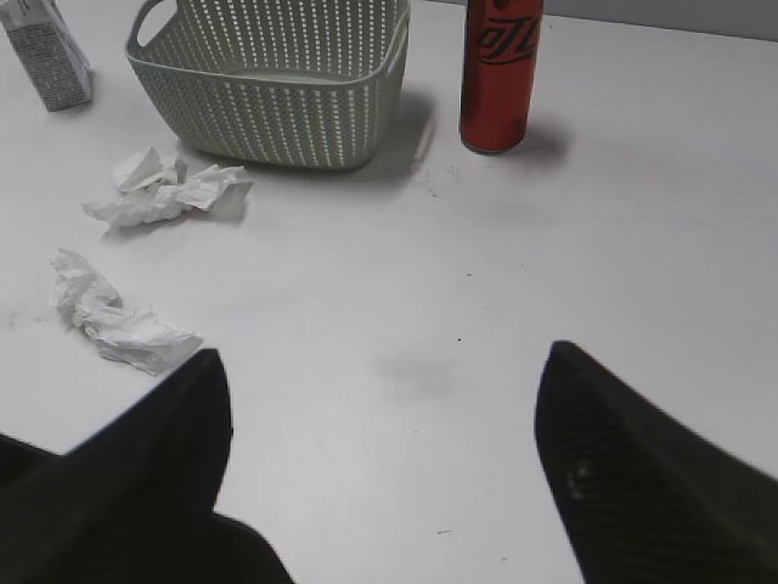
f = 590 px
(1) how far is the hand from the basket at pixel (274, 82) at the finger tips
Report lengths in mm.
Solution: The basket at pixel (274, 82) is located 314 mm from the end effector's fingertips.
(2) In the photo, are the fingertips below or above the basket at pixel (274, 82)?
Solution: In the photo, the fingertips are below the basket at pixel (274, 82).
